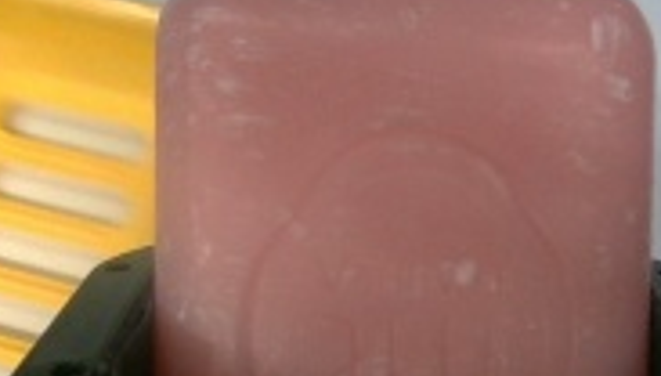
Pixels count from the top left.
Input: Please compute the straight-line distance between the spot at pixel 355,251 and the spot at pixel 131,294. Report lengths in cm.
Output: 2.4
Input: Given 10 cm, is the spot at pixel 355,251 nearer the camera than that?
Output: Yes.
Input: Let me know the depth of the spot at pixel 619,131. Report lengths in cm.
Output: 7.0
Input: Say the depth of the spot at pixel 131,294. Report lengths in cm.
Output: 7.6
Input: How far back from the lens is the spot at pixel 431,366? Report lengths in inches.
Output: 2.7
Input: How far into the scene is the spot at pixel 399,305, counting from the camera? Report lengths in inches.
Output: 2.7
